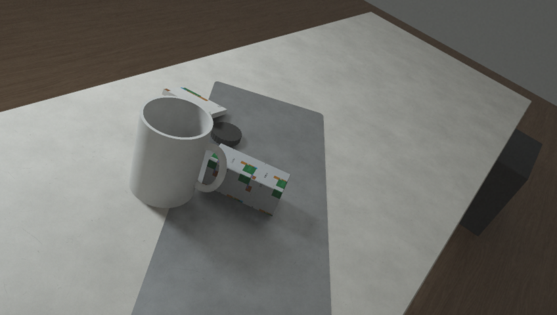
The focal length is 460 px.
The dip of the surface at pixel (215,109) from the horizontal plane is 19°.
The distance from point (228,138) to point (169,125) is 14.0 centimetres.
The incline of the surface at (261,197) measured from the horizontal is 90°.
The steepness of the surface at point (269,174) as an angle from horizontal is 0°.
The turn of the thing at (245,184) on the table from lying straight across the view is 17°.
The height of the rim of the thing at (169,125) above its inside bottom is 11.3 centimetres.
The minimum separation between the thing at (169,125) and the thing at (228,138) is 9.4 centimetres.
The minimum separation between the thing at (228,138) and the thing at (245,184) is 6.0 centimetres.
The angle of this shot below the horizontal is 36°.
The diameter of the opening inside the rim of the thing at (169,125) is 8.2 centimetres.
